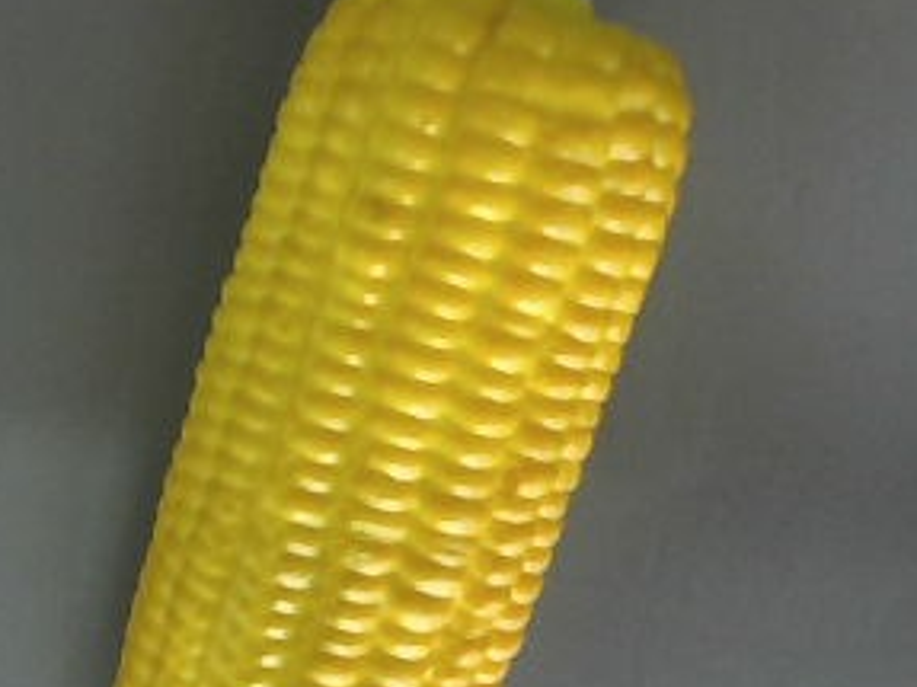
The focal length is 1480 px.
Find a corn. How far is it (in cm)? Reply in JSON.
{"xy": [468, 190], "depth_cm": 16.3}
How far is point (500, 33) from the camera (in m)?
0.17
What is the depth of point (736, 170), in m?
0.21
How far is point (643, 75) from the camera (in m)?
0.17
